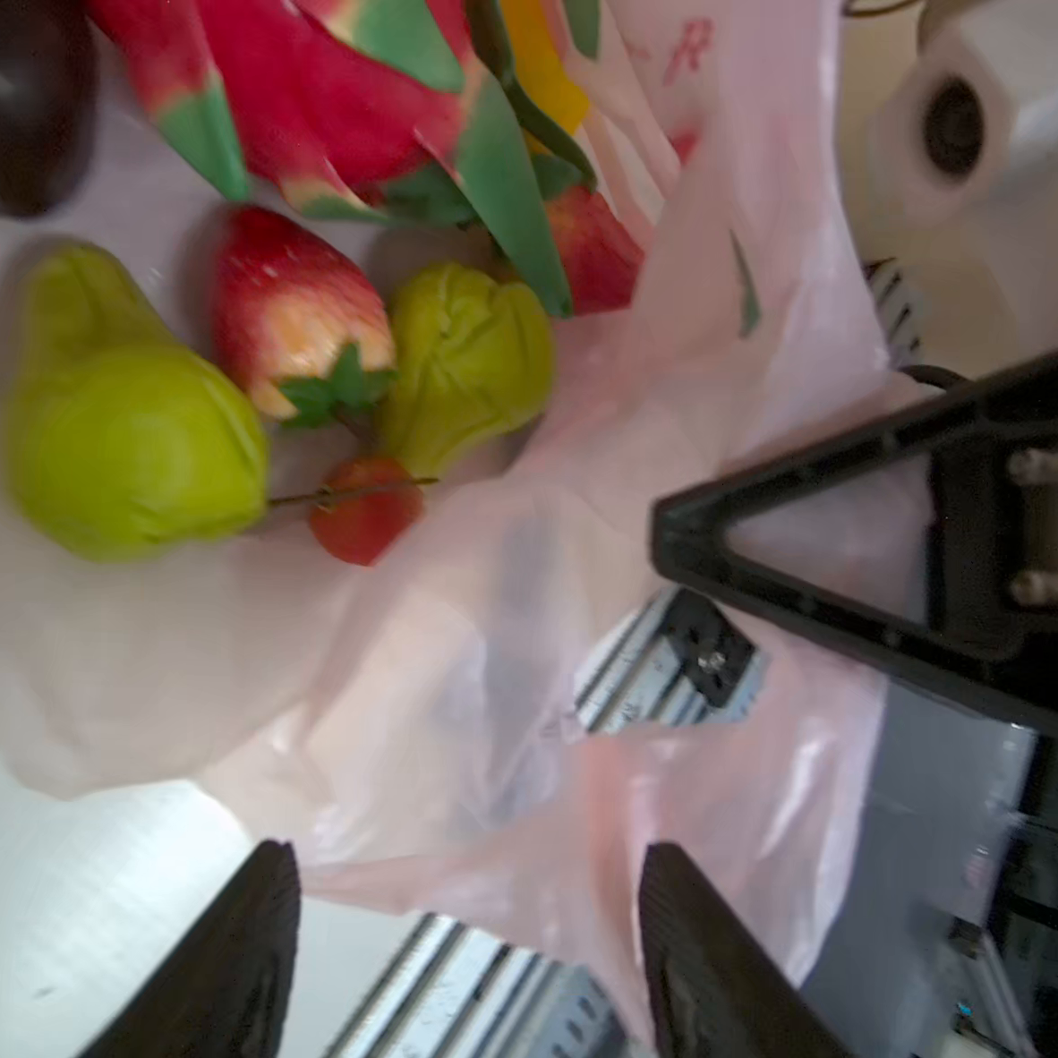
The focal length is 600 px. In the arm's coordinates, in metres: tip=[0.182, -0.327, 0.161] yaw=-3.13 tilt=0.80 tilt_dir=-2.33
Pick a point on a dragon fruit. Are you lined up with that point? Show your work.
Dragon fruit: pixel (340, 100)
Going straight down, the gripper lands at: (236, 712)
Offset right in the image ≈ 0.002 m
Offset up in the image ≈ 0.160 m
Image right, in the arm's axes = (cos(yaw), sin(yaw)) = (cos(-3.13), sin(-3.13)) = (-1.000, -0.012)
Image up, in the arm's axes = (-sin(yaw), cos(yaw)) = (0.012, -1.000)
Move = offset right · image right + offset up · image up = 0.002 · (-1.000, -0.012) + 0.160 · (0.012, -1.000) = (0.000, -0.160) m
New position = tip + move = (0.182, -0.327) + (0.000, -0.160) = (0.182, -0.487) m
Distance to move = √(0.000² + (-0.160)²) = 0.160 m
Lined up (within 0.02 m)? 0.160 ≥ 0.02, so no
